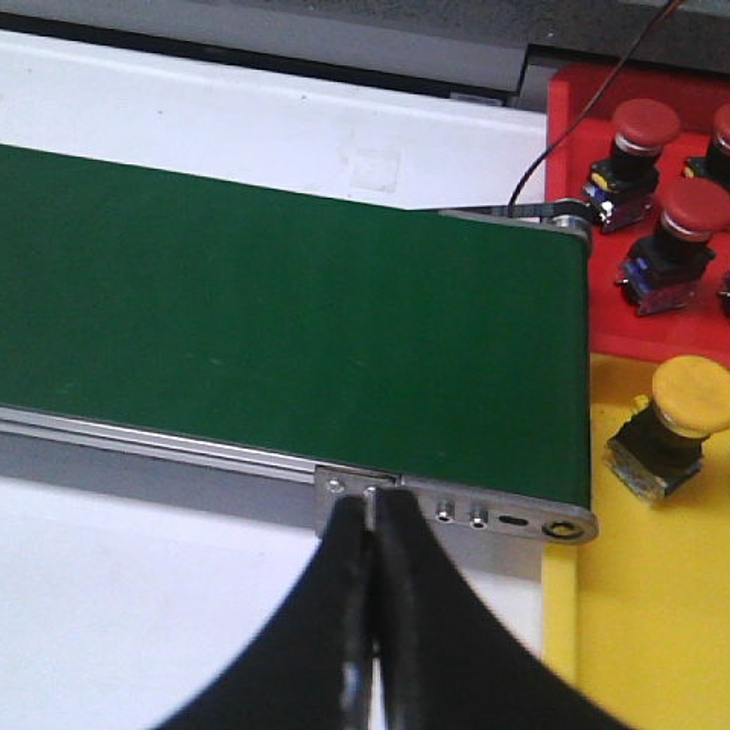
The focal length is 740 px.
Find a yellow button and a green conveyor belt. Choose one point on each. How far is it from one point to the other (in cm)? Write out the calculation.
Yellow button: pixel (698, 396), depth: about 31.6 cm
Green conveyor belt: pixel (317, 327), depth: about 33.8 cm
Gap in the image plane: about 16.6 cm
Depth gap = 33.8 - 31.6 = 2.2 cm
Total distance = sqrt(gap in the image plane^2 + depth gap^2) = sqrt(16.6^2 + 2.2^2) = 16.7 cm
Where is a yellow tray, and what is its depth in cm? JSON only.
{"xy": [709, 609], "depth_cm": 33.6}
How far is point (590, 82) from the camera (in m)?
0.523
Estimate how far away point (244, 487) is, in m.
0.365
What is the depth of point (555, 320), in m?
0.346
